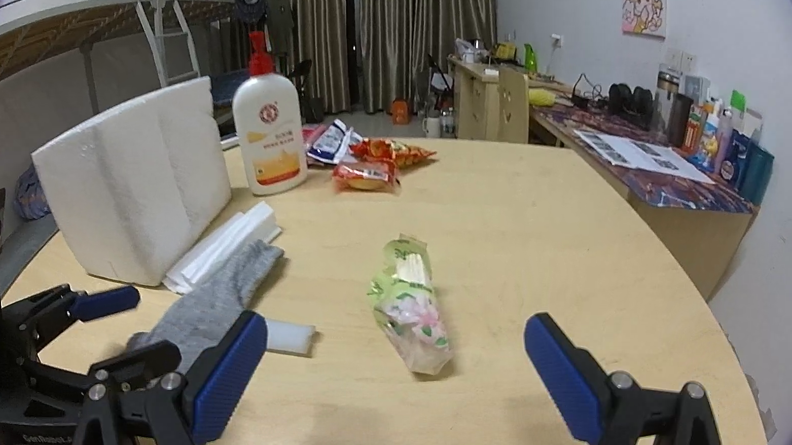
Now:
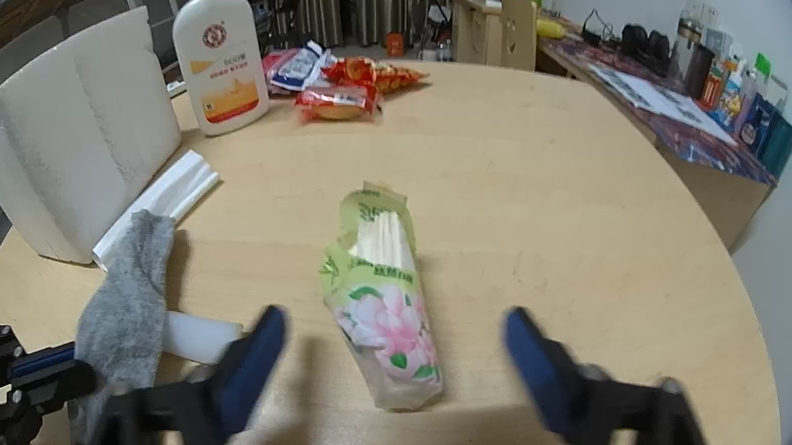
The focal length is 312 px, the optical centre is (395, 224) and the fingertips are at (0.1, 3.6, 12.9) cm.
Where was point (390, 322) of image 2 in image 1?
[421, 310]
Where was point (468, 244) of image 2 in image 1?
[467, 279]
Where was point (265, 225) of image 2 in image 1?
[320, 265]
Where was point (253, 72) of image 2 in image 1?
[297, 146]
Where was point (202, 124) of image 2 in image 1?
[252, 185]
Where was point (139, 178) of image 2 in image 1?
[200, 221]
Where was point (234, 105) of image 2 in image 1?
[280, 172]
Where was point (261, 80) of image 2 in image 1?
[302, 153]
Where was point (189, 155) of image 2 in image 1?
[261, 207]
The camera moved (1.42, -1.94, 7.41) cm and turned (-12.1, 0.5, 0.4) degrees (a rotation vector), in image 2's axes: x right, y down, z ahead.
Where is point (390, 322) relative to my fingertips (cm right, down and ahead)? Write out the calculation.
Same point in image 1: (421, 310)
Lens distortion: small
With the camera's turn undone = (421, 310) rotated by (12.1, -0.5, -0.4) degrees = (418, 242)
Parallax in y = 242 - 322 = -80 px
Pixels from centre = 242 - 224 = 18 px
Depth = (focal length * move down - pixels from centre * move ahead) / parallax = (312 * (-1.94) - 18 * 7.41) / (-80) = (-605.28 - 133.38) / (-80) = -738.66 / (-80) = 9.2 cm
Right of the camera = (x - centre x) * depth / focal length = (390 - 395) * 9.2 / 312 = -0.1 cm
Down from the camera = (y - centre y) * depth / focal length = (322 - 224) * 9.2 / 312 = 2.9 cm
From the fingertips = (right, down, depth) - fingertips = (-0.1, 2.9, 9.2) - (0.1, 3.6, 12.9) = (-0.2, -0.7, -3.7) cm
Is that point where the fingertips would close? maybe
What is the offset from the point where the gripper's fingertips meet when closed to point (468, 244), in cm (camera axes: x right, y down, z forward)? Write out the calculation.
Same point in image 1: (467, 279)
Lens distortion: too large to triangulate
Depth ≈ 16.8 cm
Right of the camera = (x - centre x) * depth / focal length = (468 - 395) * 16.8 / 312 = 3.9 cm
Down from the camera = (y - centre y) * depth / focal length = (244 - 224) * 16.8 / 312 = 1.1 cm
From the fingertips = (right, down, depth) - fingertips = (3.9, 1.1, 16.8) - (0.1, 3.6, 12.9) = (3.8, -2.5, 3.9) cm
Is that point where the fingertips would close? no
